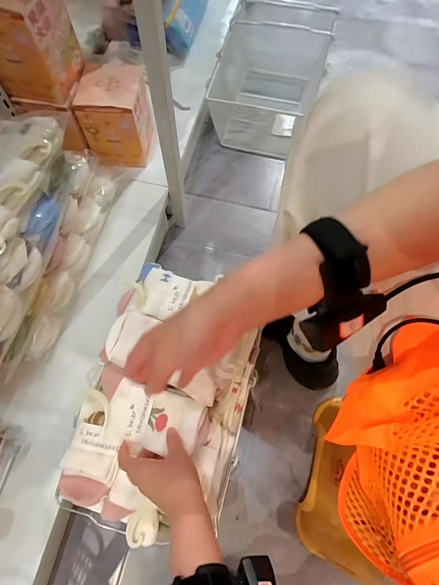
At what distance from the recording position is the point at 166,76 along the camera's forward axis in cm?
48.3

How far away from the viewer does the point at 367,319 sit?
0.945ft

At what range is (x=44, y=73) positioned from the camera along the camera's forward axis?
0.533 metres

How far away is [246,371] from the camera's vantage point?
1.636ft

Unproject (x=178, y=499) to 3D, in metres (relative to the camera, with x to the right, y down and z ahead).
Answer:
(-0.041, 0.203, 0.303)

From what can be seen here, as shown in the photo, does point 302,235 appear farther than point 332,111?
No

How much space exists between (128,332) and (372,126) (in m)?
0.345

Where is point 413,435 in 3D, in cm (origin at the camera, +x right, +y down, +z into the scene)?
(13.5, 10.1, 23.1)

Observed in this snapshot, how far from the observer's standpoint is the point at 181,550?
0.856ft

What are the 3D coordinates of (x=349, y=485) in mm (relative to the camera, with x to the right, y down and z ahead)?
(145, 218, 362)

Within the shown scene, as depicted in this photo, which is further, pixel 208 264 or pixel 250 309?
pixel 208 264

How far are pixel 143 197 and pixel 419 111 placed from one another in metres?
0.521

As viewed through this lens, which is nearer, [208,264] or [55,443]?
[55,443]

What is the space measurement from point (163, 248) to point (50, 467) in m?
0.497

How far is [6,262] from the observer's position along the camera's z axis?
0.449 metres

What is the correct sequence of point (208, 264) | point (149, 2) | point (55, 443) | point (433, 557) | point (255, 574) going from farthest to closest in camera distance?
point (208, 264)
point (55, 443)
point (149, 2)
point (255, 574)
point (433, 557)

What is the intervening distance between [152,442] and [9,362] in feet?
0.860

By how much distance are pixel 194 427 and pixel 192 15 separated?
0.972 m

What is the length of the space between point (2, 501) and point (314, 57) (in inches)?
54.20

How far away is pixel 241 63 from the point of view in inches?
37.00

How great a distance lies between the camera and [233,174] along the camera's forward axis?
86.9 cm

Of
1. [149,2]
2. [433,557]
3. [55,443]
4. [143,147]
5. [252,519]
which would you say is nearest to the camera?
[433,557]

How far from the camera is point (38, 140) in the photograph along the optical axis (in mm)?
459
